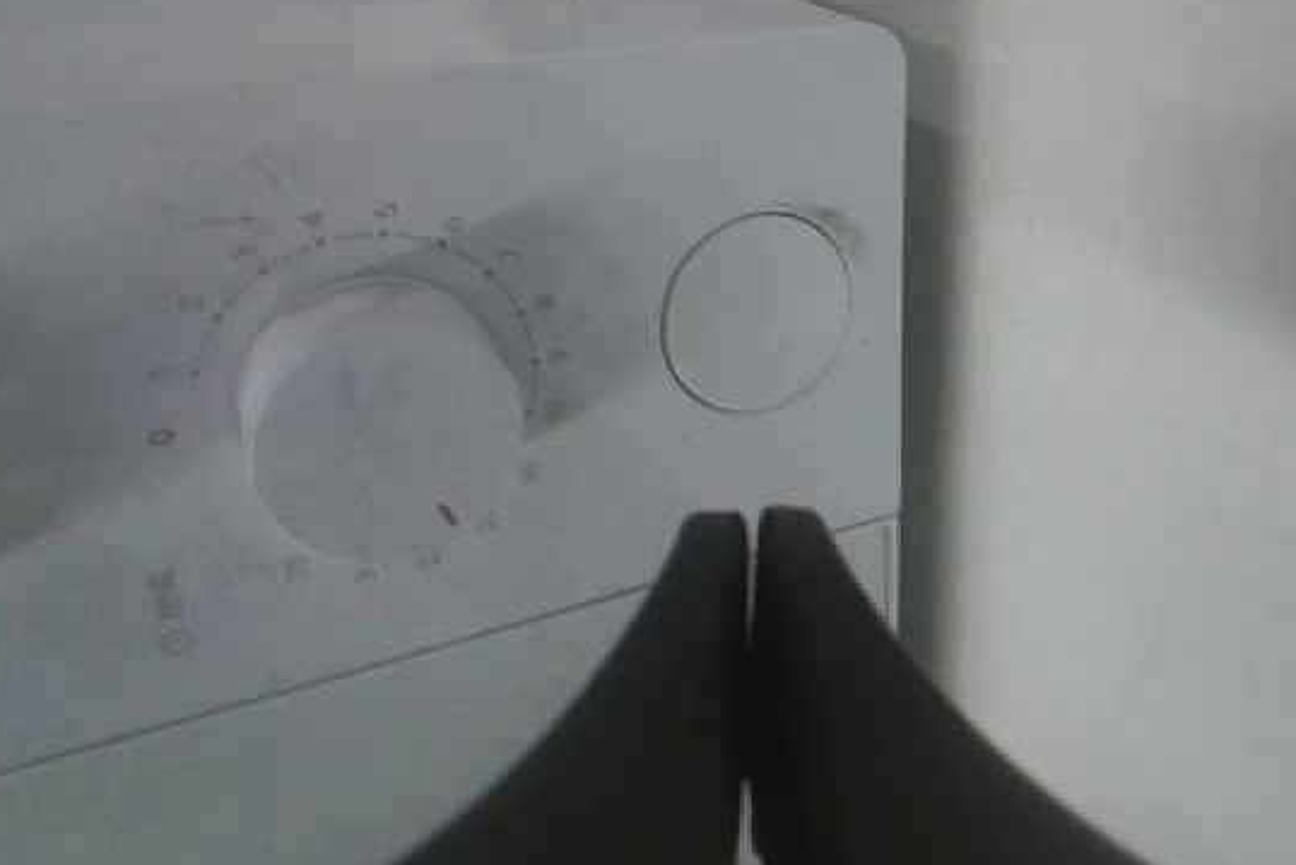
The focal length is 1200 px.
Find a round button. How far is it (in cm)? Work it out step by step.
Pixel: (757, 309)
Endpoints: (735, 414), (779, 211)
Size in the image = sqrt((779 - 735)^2 + (414 - 211)^2) = 208 px
Actual size: about 3.6 cm
Depth = focal length * actual size / size in the image = 1200 * 3.6 / 208 = 20.8 cm
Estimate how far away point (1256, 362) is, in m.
0.161
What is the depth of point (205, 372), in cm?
16.7
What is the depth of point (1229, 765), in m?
0.178
